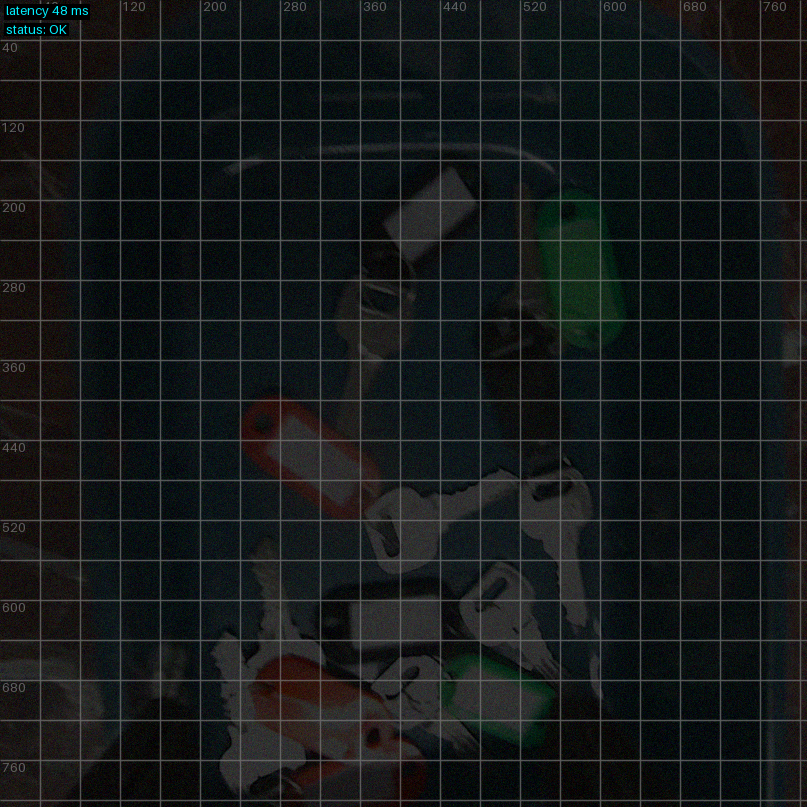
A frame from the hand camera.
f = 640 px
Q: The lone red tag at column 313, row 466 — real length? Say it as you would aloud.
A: Five centimetres
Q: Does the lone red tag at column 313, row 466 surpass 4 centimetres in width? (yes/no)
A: No
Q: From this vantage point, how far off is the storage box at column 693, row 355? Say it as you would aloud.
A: Eighteen centimetres
